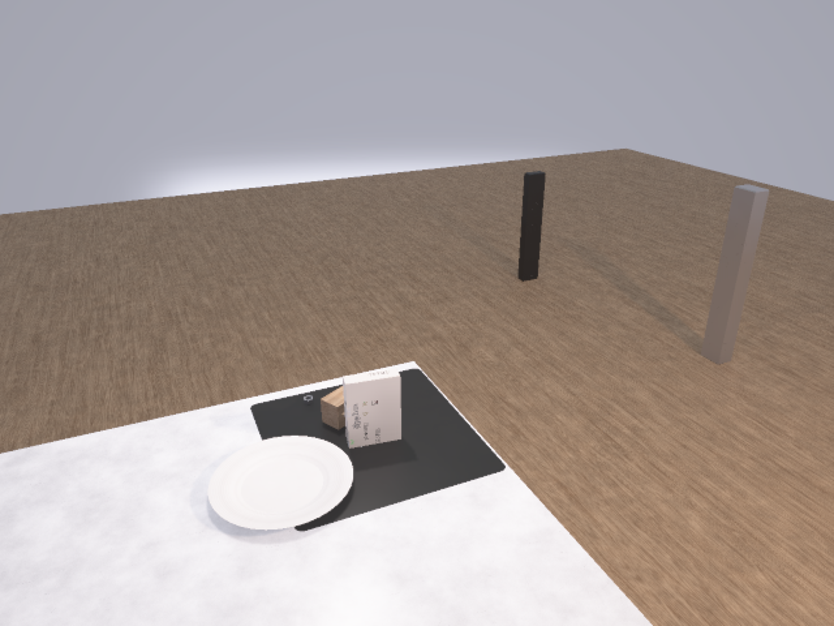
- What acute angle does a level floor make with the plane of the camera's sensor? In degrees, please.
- 65 degrees.
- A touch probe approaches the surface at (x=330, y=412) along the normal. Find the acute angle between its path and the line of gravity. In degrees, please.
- 89 degrees.
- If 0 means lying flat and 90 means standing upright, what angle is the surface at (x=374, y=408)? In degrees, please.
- 90 degrees.
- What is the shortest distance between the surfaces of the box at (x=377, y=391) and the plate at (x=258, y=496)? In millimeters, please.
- 22mm.
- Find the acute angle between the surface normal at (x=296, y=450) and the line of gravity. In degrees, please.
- 16 degrees.
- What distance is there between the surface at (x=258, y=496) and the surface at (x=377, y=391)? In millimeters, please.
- 227mm.
